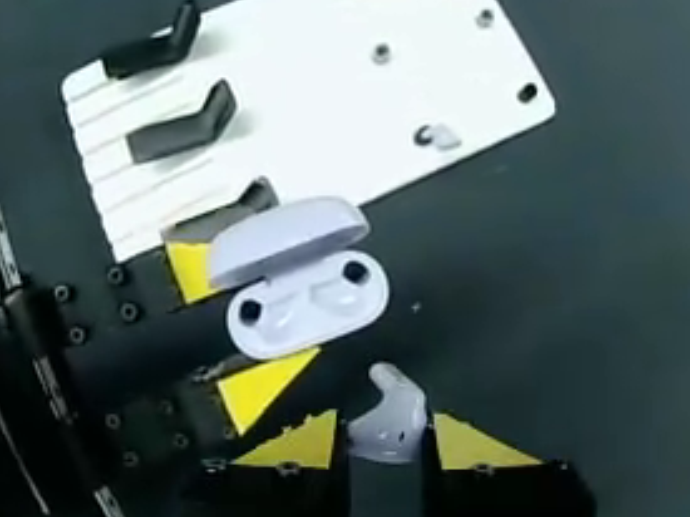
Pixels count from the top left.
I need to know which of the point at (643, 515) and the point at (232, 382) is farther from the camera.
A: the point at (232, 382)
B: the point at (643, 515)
B: the point at (643, 515)
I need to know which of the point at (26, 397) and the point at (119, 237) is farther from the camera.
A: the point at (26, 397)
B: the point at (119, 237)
B: the point at (119, 237)
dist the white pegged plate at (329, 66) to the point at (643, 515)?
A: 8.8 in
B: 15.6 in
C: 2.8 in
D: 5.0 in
B: 15.6 in
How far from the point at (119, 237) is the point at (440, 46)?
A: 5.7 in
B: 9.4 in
B: 9.4 in
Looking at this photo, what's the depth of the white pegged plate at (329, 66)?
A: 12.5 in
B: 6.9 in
A: 12.5 in
